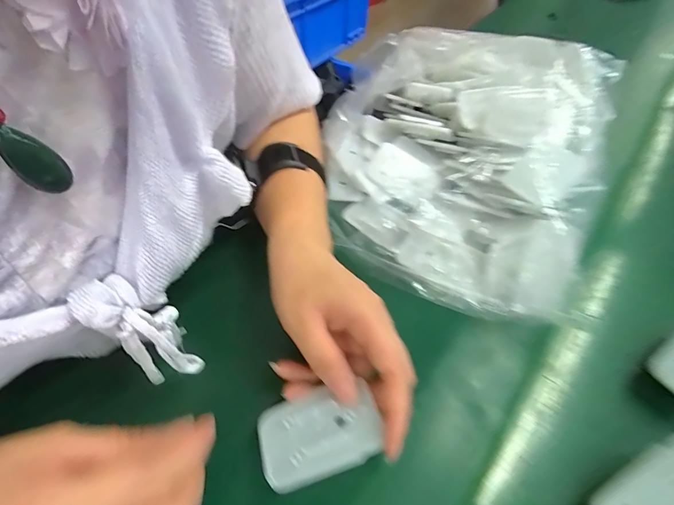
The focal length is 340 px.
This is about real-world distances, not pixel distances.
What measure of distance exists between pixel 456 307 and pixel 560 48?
289 mm

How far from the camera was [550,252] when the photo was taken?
0.792ft

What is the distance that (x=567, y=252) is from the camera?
0.236 metres

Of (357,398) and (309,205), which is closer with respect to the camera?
(357,398)

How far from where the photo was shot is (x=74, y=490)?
13.5 cm

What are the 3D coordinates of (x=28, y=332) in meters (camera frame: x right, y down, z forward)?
(-0.143, 0.037, 0.160)

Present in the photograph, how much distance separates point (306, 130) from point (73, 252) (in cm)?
22.3

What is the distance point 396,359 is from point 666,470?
145mm

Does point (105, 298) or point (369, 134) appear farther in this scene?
point (369, 134)

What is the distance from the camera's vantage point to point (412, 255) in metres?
0.281

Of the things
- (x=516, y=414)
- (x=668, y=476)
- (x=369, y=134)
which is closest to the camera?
(x=668, y=476)

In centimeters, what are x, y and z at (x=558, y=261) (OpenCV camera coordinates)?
(15.4, 0.7, 24.0)

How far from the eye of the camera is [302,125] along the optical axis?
0.328 meters

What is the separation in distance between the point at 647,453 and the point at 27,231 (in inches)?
12.79

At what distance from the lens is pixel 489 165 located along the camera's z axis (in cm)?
29.6

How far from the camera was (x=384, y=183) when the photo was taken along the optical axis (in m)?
0.330

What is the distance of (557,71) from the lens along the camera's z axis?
324mm

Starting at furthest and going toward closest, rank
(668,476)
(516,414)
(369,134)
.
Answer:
(369,134) → (516,414) → (668,476)

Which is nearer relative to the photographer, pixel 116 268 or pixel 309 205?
pixel 116 268

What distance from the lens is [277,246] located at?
232mm

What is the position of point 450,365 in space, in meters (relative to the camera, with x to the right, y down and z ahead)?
(0.078, 0.077, 0.236)

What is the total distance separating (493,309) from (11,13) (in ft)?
0.964

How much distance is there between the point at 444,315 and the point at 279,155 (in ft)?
0.601
